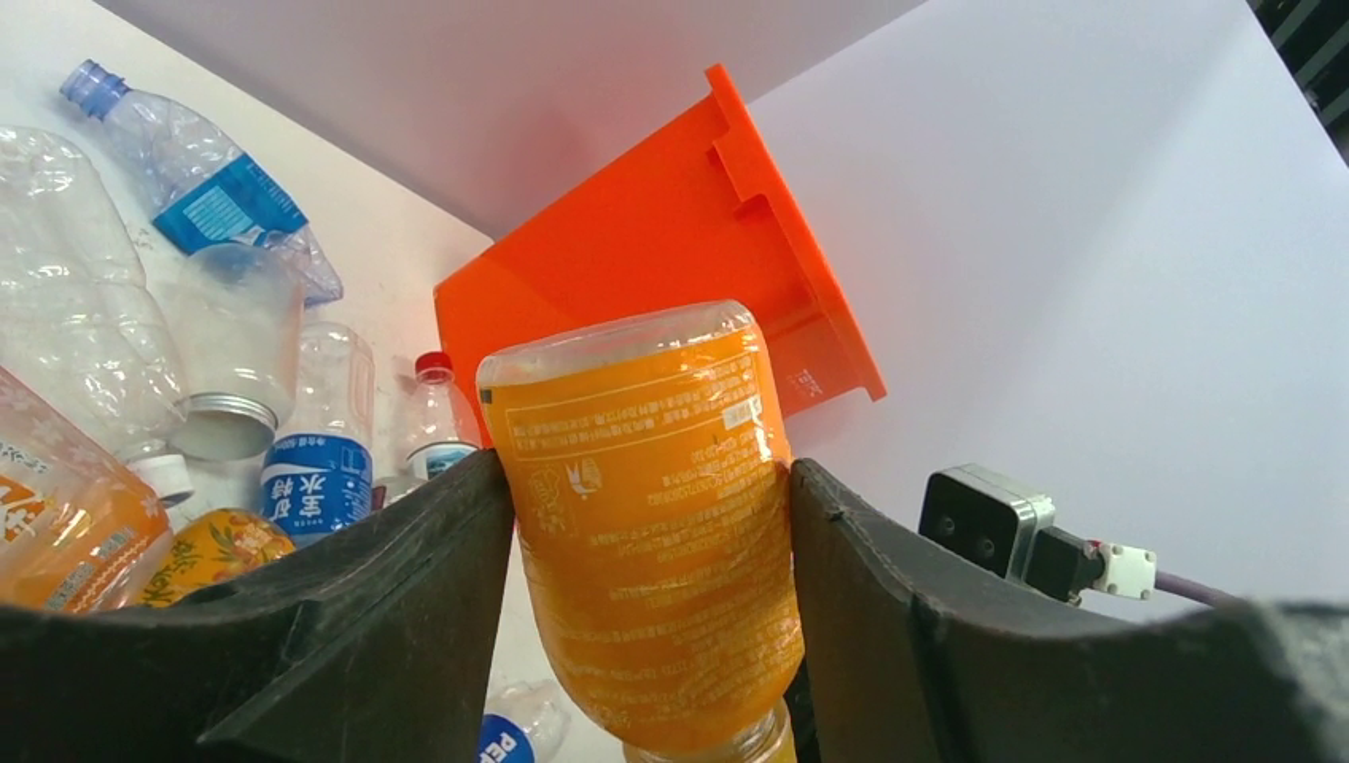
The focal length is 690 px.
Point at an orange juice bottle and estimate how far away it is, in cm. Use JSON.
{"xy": [630, 404], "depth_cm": 12.0}
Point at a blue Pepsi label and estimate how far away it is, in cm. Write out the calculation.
Location: (236, 207)
Endpoints: (186, 252), (278, 186)
Span in pixels = sqrt((278 - 186)**2 + (252 - 186)**2) = 113 px
Actual span ~ 8.3 cm
Depth = focal length * actual span / span in pixels = 690 * 8.3 / 113 = 50.7 cm
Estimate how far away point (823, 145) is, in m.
0.886
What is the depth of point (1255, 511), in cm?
68.0
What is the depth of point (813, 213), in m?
0.876
